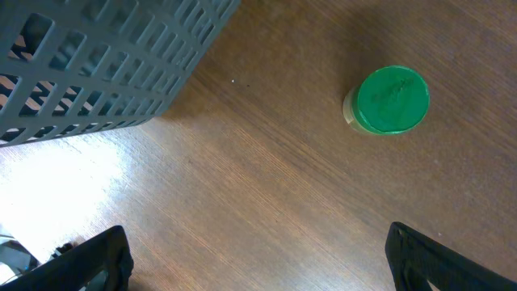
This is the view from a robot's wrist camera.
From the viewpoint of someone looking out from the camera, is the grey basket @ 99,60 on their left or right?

left

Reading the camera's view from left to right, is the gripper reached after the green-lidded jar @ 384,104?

no

